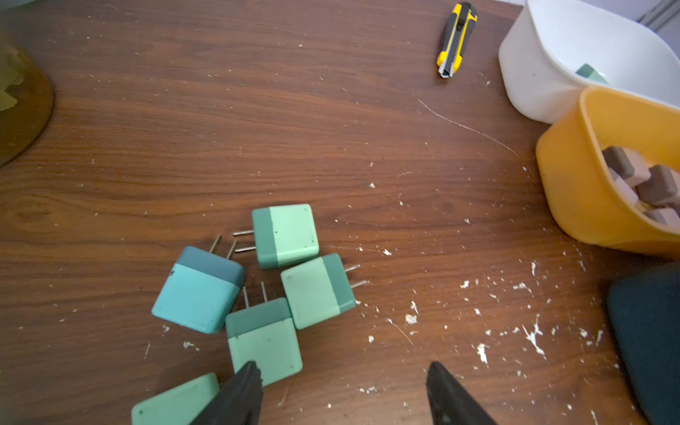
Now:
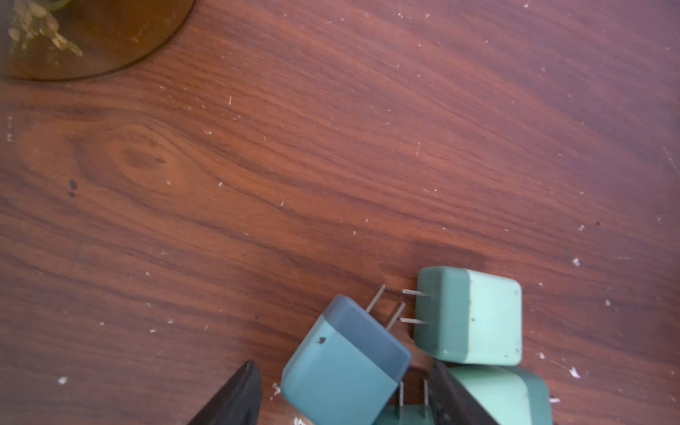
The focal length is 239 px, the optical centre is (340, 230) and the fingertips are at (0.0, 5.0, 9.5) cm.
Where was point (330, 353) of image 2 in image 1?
[180, 278]
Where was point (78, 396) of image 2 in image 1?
[11, 380]
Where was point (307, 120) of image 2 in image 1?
[153, 157]
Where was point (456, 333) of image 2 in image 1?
[266, 243]
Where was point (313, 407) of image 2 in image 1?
[174, 313]
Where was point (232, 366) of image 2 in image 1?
[129, 324]
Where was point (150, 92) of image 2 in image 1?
[30, 173]
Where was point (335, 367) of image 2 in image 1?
[185, 285]
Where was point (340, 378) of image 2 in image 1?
[189, 290]
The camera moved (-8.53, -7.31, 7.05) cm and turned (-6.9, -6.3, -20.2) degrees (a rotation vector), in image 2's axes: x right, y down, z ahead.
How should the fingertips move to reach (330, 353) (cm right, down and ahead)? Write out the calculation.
Same point in image 1: (180, 278)
Lens distortion: small
Without the rotation = (180, 278) rotated by (6.9, 6.3, 20.2) degrees = (214, 198)
Shift in y = 198 - 353 = -155 px
Pixels from centre = 198 - 230 = -32 px
Depth = (focal length * move down - pixels from centre * move ahead) / shift = (239 * (-7.31) - (-32) * 7.05) / (-155) = (-1747.09 - (-225.6)) / (-155) = -1521.49 / (-155) = 9.8 cm
Right of the camera ~ -0.4 cm
Down from the camera ~ 4.7 cm
Offset = (right, down, depth) - fingertips = (-0.4, 4.7, 9.8) - (0.0, 5.0, 9.5) = (-0.4, -0.3, 0.3) cm
Between the fingers? yes
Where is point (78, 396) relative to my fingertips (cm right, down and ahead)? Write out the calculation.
Same point in image 1: (11, 380)
Lens distortion: small
Without the rotation = (11, 380) rotated by (6.9, 6.3, 20.2) degrees = (66, 231)
Shift in y = 231 - 396 = -165 px
Pixels from centre = 231 - 230 = 1 px
Depth = (focal length * move down - pixels from centre * move ahead) / shift = (239 * (-7.31) - 1 * 7.05) / (-165) = (-1747.09 - 7.05) / (-165) = -1754.14 / (-165) = 10.6 cm
Right of the camera ~ -11.8 cm
Down from the camera ~ 6.8 cm
Offset = (right, down, depth) - fingertips = (-11.8, 6.8, 10.6) - (0.0, 5.0, 9.5) = (-11.8, 1.8, 1.1) cm
Between the fingers? no
